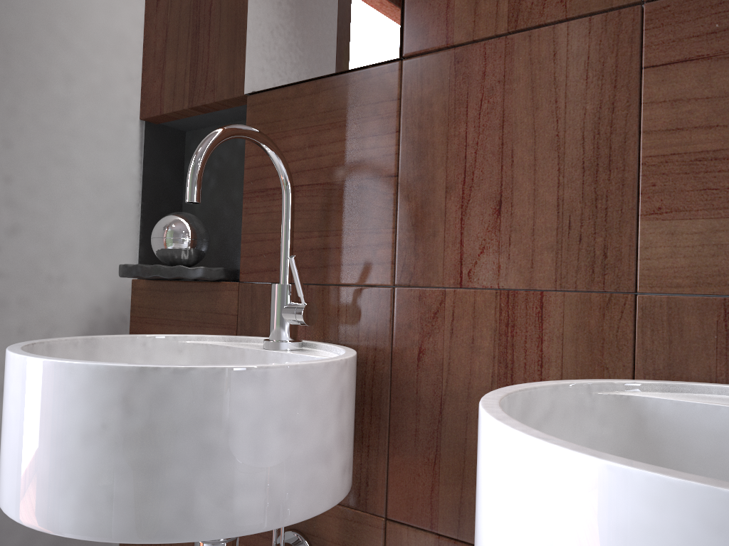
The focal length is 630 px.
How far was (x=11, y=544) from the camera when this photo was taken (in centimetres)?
107

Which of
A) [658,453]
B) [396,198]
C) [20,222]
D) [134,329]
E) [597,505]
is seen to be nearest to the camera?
[597,505]

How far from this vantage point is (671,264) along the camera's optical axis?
0.66 meters

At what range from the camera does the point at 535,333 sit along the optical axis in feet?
2.44

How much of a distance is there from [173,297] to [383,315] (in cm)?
48

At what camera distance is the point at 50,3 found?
3.67 ft

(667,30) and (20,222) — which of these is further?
(20,222)

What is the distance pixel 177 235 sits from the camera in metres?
1.10

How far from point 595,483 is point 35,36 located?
1.17m

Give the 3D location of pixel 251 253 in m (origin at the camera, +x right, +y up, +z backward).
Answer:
(-0.19, 0.03, -1.04)

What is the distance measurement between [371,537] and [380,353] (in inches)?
10.0

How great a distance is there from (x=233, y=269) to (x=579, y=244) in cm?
62

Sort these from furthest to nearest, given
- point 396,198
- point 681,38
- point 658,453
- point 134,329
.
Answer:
point 134,329
point 396,198
point 681,38
point 658,453

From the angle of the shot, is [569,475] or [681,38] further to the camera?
[681,38]

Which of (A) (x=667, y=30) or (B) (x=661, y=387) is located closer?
(B) (x=661, y=387)

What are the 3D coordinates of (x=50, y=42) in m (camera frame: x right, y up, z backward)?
(-0.56, 0.41, -1.12)

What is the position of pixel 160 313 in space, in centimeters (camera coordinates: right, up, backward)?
(-38, -8, -119)

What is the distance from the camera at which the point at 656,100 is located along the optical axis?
677 mm

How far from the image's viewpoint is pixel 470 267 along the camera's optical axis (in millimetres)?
801

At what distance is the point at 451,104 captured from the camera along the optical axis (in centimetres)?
83

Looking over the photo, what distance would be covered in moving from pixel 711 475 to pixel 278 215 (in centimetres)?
69

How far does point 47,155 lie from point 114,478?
74 cm

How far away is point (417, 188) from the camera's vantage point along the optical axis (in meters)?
0.85
